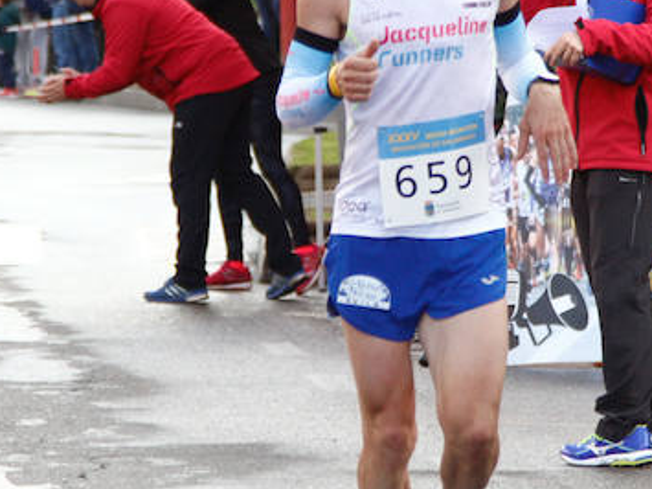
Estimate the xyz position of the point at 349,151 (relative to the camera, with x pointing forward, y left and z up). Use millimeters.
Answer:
(6002, -54, 210)

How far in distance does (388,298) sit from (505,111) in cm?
529

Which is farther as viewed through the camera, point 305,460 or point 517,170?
point 517,170

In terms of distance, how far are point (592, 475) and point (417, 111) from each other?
3.00 metres

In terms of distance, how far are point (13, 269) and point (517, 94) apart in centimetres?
873

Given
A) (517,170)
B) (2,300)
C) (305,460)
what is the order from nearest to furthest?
(305,460)
(517,170)
(2,300)

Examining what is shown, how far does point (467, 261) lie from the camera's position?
590cm

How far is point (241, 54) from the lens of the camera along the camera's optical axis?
1348 cm

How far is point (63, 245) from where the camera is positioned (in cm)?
1580

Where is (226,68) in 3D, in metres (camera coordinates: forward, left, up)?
(13.38, 0.50, 0.89)

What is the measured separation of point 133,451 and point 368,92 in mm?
3499

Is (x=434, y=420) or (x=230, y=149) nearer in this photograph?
(x=434, y=420)

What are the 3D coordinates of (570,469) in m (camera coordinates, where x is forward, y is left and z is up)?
(8.72, -0.80, -0.74)

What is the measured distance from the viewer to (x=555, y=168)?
610cm

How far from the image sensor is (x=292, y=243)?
14.1 m

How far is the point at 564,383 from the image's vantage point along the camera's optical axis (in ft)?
35.2

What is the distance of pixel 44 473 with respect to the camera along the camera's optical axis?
28.2 ft

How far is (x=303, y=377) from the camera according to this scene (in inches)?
428

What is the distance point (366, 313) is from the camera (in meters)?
5.91

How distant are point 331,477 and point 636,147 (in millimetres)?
1467

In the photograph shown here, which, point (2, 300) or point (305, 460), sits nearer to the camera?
point (305, 460)

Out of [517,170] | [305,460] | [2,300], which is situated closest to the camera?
[305,460]

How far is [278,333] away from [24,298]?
1.67 meters
